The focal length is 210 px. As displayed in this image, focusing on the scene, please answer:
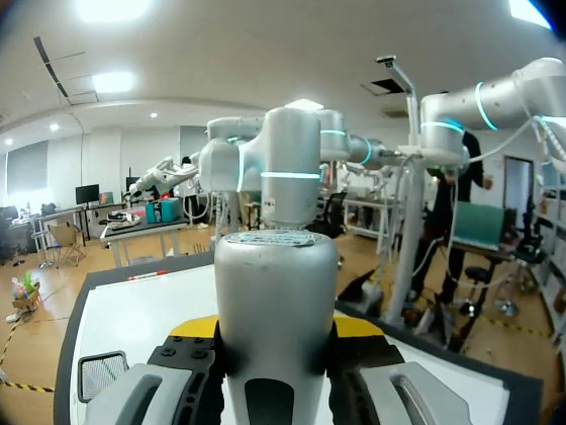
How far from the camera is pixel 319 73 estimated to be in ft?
8.59

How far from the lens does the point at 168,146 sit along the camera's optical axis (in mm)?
4396

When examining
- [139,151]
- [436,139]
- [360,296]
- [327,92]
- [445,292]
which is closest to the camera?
[436,139]

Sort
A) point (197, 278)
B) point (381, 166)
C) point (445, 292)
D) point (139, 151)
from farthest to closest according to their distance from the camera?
1. point (139, 151)
2. point (445, 292)
3. point (381, 166)
4. point (197, 278)

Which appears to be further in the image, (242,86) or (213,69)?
(242,86)

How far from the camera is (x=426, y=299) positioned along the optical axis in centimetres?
126.4

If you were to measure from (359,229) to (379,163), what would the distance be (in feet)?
9.73

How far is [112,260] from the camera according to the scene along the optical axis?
2.45 meters

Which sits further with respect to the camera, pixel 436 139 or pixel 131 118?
pixel 131 118

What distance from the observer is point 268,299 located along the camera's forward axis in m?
0.07

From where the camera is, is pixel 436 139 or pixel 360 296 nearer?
pixel 436 139

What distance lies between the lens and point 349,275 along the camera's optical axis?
227.9 cm

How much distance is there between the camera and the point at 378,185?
3.36 metres

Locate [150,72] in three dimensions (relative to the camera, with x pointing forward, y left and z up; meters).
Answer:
(2.040, 1.796, 1.962)

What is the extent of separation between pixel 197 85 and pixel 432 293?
403.4 centimetres

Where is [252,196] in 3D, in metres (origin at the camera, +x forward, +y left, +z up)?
(2.780, 0.402, 0.206)

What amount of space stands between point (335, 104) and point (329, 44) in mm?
2121

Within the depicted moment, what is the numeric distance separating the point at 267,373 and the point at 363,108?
4.71 m

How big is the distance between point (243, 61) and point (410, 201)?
2615 mm

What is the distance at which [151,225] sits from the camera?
4.575 ft

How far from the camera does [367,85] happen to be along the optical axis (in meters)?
2.80

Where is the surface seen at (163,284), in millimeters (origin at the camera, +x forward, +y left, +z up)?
(542, 359, -212)

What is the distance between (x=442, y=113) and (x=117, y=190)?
17.030 ft
